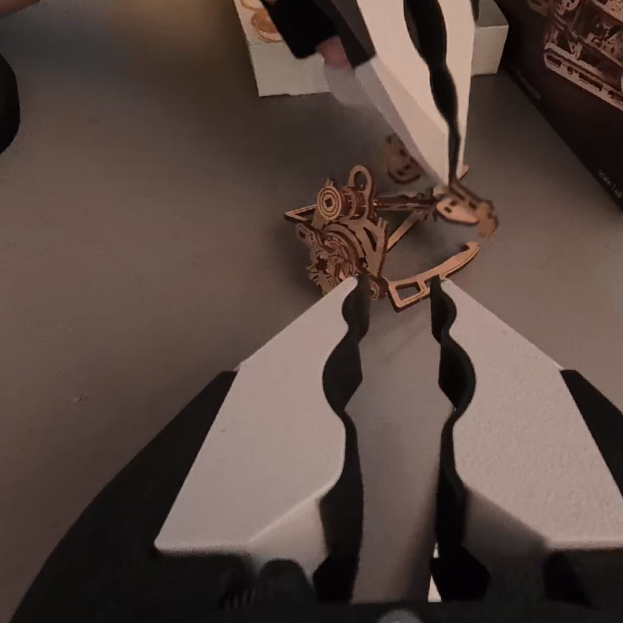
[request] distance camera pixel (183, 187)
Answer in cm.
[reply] Roughly 27.3 centimeters.
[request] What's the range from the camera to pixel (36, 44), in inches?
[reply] Roughly 13.8 inches.
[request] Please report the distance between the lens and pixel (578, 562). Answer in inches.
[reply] Roughly 2.1 inches.
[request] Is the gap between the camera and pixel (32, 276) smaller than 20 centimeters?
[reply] No.
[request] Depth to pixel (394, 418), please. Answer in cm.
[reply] Roughly 19.2 centimeters.
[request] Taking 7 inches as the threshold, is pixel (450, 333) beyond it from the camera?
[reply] No.
